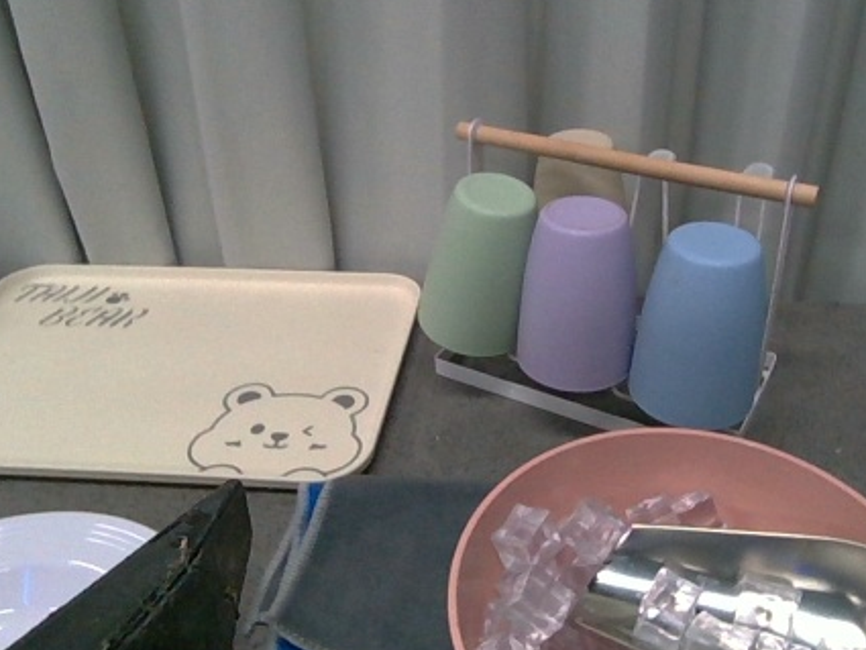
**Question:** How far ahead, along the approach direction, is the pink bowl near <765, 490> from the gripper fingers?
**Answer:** 0.23 metres

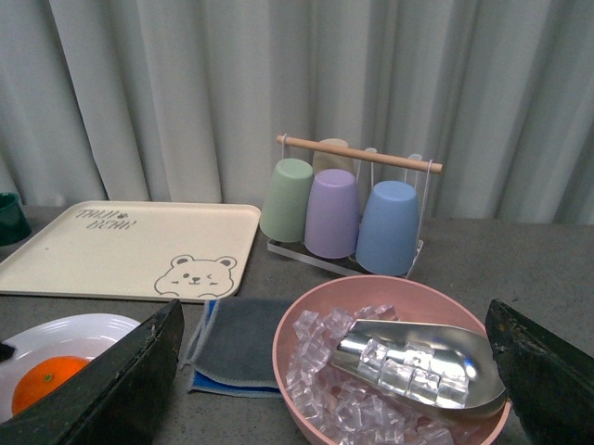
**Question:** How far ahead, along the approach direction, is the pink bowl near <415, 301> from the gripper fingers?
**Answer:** 0.23 metres

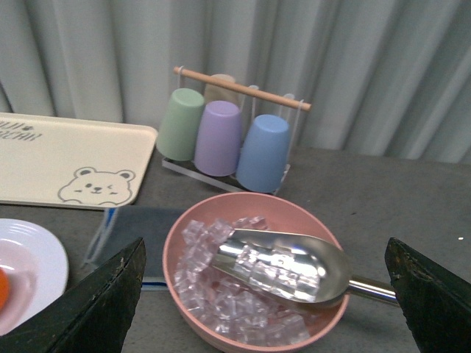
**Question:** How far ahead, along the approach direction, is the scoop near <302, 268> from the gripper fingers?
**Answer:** 0.15 metres

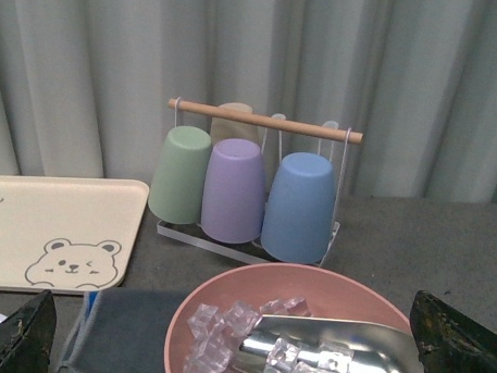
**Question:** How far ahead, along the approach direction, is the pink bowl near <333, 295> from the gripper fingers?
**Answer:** 0.22 metres

